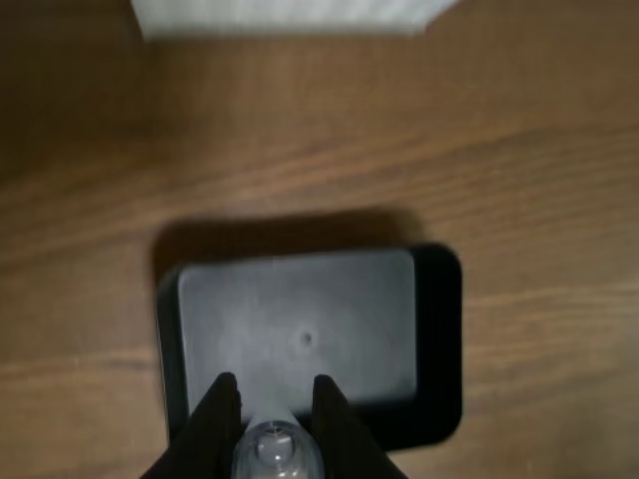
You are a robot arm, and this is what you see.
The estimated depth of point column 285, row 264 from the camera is 287 millimetres.
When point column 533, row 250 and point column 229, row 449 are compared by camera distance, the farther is point column 533, row 250.
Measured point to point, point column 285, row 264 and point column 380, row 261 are 67 millimetres apart.
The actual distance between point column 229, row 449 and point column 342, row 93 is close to 259 millimetres.
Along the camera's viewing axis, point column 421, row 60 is 304 millimetres out.
